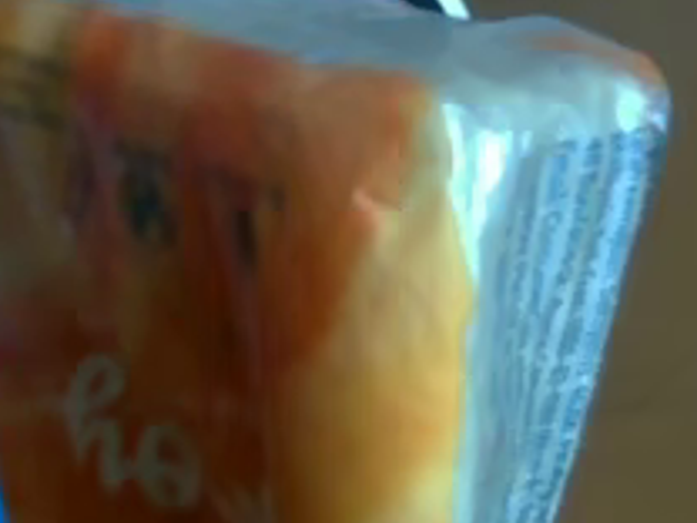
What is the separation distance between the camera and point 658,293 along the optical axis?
8.92 inches

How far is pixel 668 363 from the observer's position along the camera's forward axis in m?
0.24

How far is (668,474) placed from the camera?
0.841 ft

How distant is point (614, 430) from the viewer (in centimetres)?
25.4
